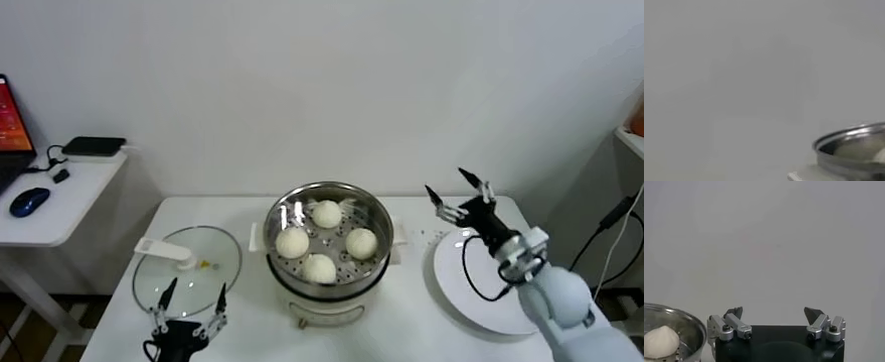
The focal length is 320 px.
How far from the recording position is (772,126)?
66.2 centimetres

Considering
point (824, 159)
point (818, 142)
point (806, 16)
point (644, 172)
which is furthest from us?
point (806, 16)

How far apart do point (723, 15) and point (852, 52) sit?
278mm

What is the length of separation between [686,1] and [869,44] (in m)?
0.388

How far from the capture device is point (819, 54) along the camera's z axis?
2.219 ft

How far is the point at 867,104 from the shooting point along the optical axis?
690 mm

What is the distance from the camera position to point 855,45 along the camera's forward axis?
687 millimetres

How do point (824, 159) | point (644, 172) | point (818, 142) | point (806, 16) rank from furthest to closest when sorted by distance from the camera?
point (806, 16) > point (644, 172) > point (818, 142) > point (824, 159)

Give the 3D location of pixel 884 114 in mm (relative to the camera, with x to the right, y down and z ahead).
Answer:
(252, 52, 696)

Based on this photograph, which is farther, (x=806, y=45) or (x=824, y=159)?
(x=806, y=45)

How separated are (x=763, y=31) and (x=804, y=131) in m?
0.225

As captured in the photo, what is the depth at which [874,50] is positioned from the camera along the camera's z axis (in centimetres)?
69.2

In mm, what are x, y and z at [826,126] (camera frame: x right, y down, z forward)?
(128, 76, 678)

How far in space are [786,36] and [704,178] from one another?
0.340 m

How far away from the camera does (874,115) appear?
693mm

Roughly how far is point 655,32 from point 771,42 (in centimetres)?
23.9

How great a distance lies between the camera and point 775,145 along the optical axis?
66.3 cm

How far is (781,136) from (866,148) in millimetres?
205

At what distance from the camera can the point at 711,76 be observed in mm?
646

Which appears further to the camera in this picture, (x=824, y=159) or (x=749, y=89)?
(x=749, y=89)

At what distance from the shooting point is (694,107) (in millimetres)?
640

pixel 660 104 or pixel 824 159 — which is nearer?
pixel 824 159

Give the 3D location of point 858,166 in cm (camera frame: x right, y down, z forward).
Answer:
(9.0, 7.3, 31.0)
